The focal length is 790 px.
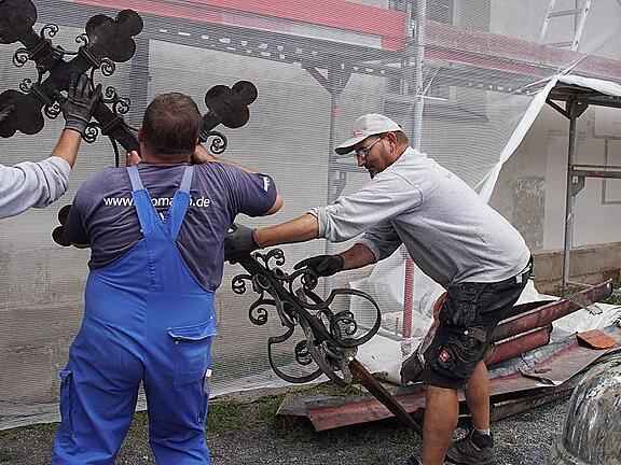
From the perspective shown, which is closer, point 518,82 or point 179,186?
point 179,186

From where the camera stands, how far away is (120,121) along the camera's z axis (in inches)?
106

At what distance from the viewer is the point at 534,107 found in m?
4.64

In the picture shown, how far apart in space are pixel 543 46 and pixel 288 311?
2.83 metres

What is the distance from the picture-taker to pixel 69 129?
2476 mm

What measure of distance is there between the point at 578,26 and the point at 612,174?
1.95 meters

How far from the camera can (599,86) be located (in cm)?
515

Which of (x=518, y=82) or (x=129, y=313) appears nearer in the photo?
(x=129, y=313)

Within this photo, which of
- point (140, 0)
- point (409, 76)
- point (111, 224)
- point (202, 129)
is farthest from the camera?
point (409, 76)

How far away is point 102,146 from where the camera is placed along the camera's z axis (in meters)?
3.51

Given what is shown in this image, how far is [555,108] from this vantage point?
6609mm

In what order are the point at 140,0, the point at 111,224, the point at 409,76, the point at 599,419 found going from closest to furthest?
the point at 599,419
the point at 111,224
the point at 140,0
the point at 409,76

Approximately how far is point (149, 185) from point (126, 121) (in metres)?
1.28

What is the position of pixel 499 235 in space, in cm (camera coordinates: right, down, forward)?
(77, 1, 318)

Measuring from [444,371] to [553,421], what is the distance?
4.59ft

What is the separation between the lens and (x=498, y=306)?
3203 millimetres

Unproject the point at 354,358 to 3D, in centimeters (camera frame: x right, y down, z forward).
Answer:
(17, 51, 315)

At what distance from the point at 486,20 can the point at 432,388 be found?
240 centimetres

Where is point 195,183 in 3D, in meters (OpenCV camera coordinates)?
(-0.33, -0.14, 2.26)

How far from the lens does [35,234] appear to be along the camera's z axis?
341cm

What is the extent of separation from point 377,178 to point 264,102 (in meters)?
1.03

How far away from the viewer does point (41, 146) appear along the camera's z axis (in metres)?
3.30

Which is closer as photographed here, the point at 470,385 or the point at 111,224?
the point at 111,224
